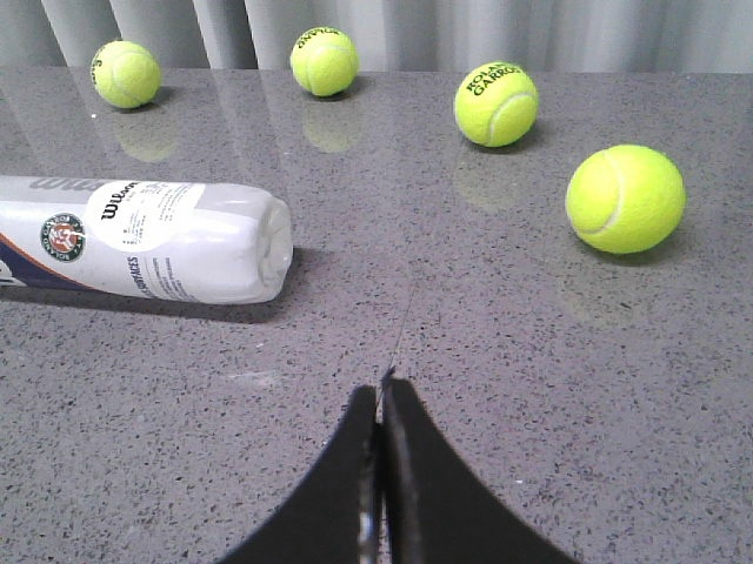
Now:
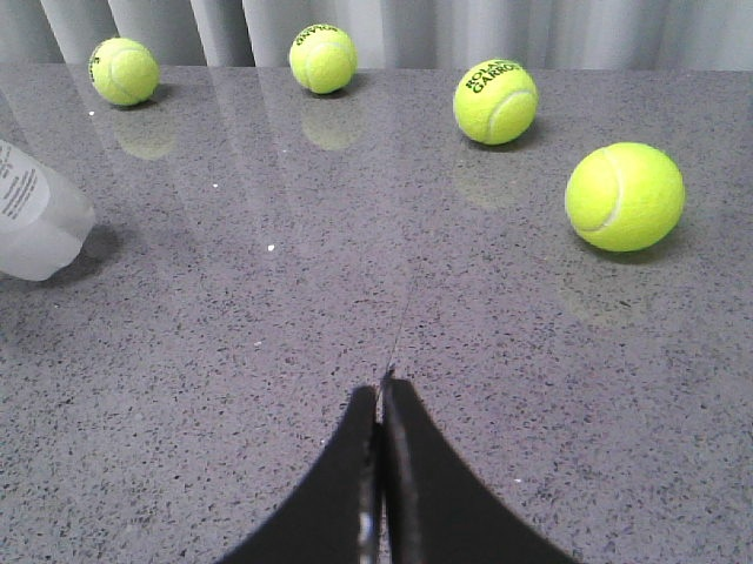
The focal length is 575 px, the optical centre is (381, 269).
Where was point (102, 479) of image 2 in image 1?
[105, 481]
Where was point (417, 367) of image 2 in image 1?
[418, 368]
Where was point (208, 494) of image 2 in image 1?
[210, 495]
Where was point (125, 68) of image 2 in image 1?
[127, 71]
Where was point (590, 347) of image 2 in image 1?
[590, 348]
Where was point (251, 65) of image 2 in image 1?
[253, 67]
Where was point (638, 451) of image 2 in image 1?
[639, 453]
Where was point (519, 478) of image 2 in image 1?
[520, 480]
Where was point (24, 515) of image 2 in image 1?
[26, 516]
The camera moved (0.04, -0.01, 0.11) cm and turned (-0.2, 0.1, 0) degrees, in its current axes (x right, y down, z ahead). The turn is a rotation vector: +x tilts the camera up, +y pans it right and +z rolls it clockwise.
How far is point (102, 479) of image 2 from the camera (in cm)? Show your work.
Match in image 1: (105, 481)
Lens distortion: small
With the camera's turn undone = (105, 481) rotated by (0.2, -0.1, 0) degrees = (104, 479)
Parallax in x = 104 - 102 = 2 px, too small to triangulate
Estimated depth ≈ 26.8 cm
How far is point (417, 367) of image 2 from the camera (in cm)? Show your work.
Match in image 1: (418, 368)
Lens distortion: small
With the camera's turn undone = (418, 368) rotated by (0.2, -0.1, 0) degrees = (417, 366)
Parallax in y = 366 - 367 = -1 px, too small to triangulate
Estimated depth ≈ 30.1 cm
